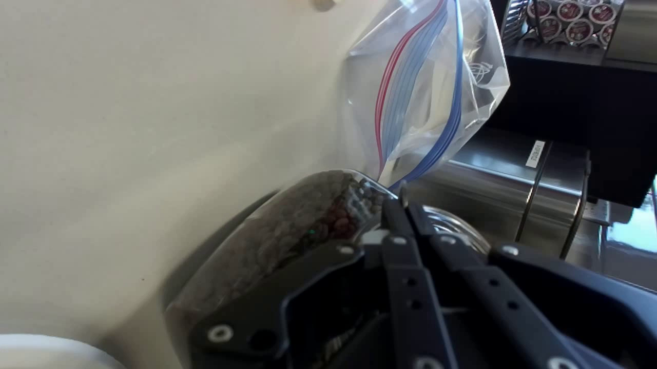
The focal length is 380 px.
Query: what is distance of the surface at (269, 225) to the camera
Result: I'd say 8.5 in.
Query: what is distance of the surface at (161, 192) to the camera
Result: I'd say 8.1 in.
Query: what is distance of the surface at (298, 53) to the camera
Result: I'd say 10.6 in.
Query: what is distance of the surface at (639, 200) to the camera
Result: I'd say 25.3 in.
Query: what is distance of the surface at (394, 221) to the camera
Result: I'd say 5.7 in.
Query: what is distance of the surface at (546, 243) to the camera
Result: I'd say 17.2 in.
